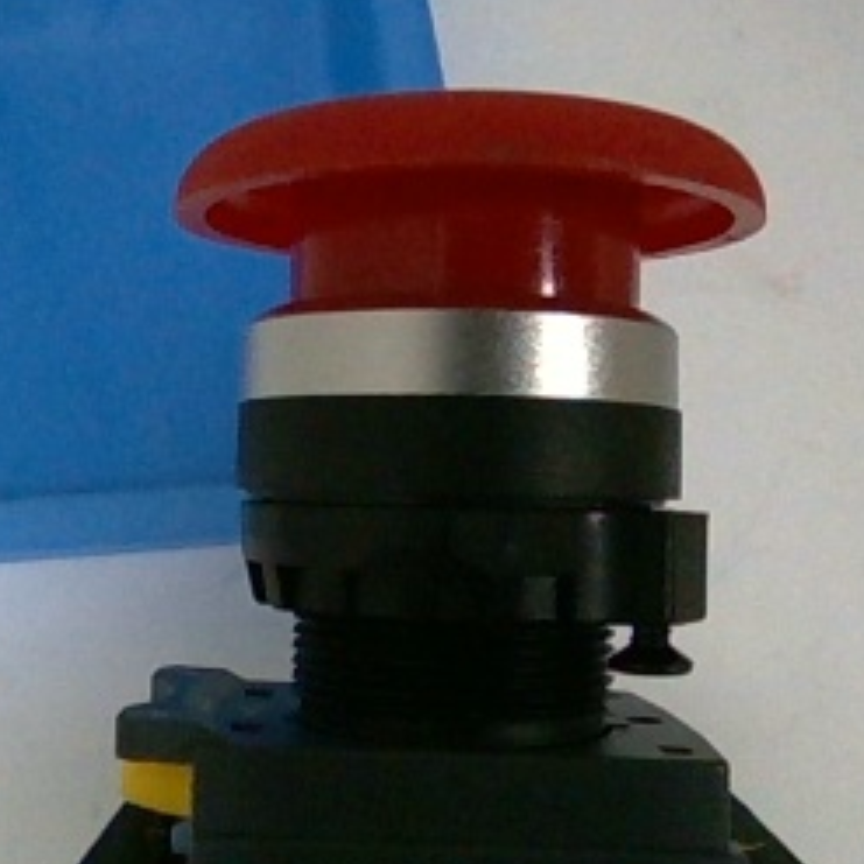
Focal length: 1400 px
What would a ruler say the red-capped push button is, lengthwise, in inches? My estimate is 1.3 inches.
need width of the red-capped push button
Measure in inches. It's about 0.5 inches across.
